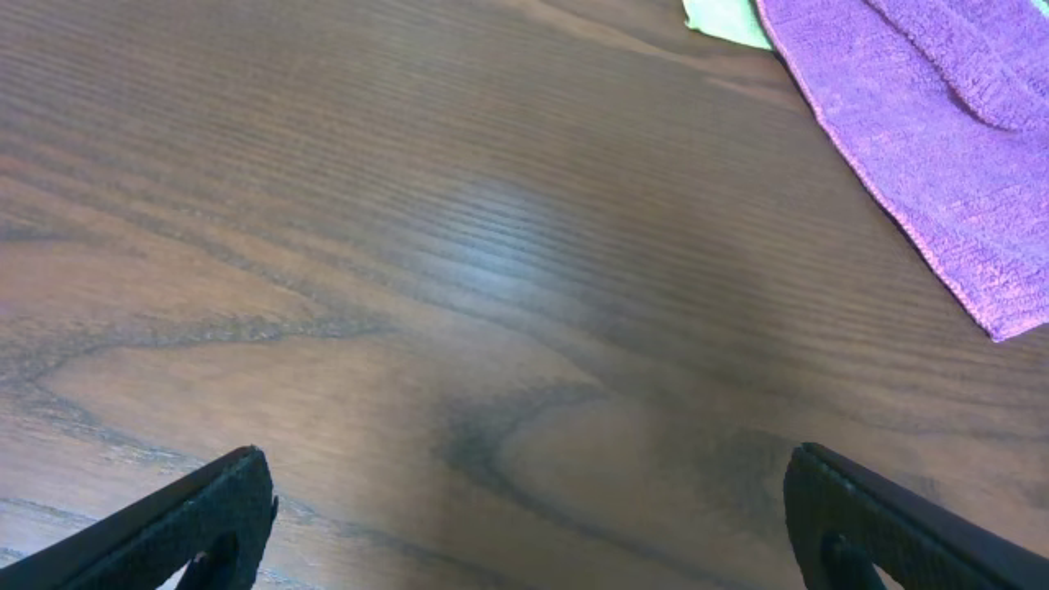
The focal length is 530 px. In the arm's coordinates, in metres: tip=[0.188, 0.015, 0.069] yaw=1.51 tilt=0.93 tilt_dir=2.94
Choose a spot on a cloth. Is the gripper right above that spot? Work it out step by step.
Cloth: at (738, 23)
Spot straight below the gripper: (471, 523)
Offset right in the picture ≈ 0.135 m
Offset up in the picture ≈ 0.261 m
Picture right, in the arm's axes = (cos(yaw), sin(yaw)) = (cos(1.51), sin(1.51)) = (0.061, 0.998)
Picture up, in the arm's axes = (-sin(yaw), cos(yaw)) = (-0.998, 0.061)
Move = offset right · picture right + offset up · picture up = 0.135 · (0.061, 0.998) + 0.261 · (-0.998, 0.061) = (-0.252, 0.151) m
New position = tip + move = (0.188, 0.015) + (-0.252, 0.151) = (-0.064, 0.166) m
Distance to move = √((-0.252)² + 0.151²) = 0.294 m
Lined up (within 0.02 m)? 0.294 ≥ 0.02, so no
